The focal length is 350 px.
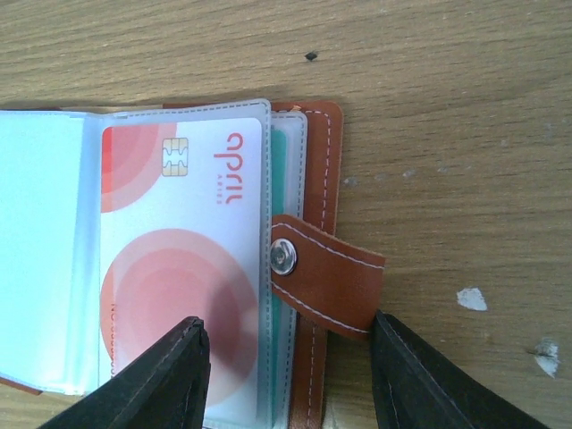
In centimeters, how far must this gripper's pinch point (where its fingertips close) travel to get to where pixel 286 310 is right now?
0.7

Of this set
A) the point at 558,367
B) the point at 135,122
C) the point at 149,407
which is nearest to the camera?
the point at 149,407

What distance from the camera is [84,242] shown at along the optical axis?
11.7 centimetres

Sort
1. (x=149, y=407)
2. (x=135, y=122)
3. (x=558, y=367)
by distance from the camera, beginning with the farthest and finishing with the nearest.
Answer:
1. (x=135, y=122)
2. (x=558, y=367)
3. (x=149, y=407)

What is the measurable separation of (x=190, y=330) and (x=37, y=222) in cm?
7.9

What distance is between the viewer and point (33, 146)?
4.80 inches

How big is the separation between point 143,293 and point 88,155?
0.050 m

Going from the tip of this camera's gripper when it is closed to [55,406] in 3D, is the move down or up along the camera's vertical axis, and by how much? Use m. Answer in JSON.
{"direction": "down", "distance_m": 0.038}

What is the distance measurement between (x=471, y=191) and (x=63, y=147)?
129 mm

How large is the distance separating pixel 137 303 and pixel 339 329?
0.205ft

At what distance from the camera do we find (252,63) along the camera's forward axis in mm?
109

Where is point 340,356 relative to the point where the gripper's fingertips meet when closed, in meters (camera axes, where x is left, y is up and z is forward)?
(-0.015, -0.007, 0.005)

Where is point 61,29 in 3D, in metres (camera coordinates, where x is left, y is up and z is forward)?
(0.086, 0.071, 0.132)

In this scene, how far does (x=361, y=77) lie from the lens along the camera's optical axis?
0.328 feet

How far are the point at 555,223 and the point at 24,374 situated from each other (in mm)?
174

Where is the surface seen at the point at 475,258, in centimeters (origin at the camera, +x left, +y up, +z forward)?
(-4.9, -1.1, 9.1)

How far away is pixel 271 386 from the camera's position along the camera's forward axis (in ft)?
0.317

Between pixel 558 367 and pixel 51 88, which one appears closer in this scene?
pixel 558 367

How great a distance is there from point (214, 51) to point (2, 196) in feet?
0.307

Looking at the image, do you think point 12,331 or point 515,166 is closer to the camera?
point 515,166

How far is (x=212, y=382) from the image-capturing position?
0.100 metres

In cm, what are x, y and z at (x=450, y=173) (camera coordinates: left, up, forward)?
(-4.4, 1.1, 9.3)

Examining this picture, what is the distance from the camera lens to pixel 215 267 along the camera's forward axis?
3.90 inches

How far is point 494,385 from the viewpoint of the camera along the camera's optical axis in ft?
0.293

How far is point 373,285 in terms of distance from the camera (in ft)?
0.284

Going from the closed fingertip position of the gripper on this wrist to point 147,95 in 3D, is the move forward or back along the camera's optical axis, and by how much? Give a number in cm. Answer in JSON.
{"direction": "forward", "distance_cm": 2.4}

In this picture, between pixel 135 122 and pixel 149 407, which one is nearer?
pixel 149 407
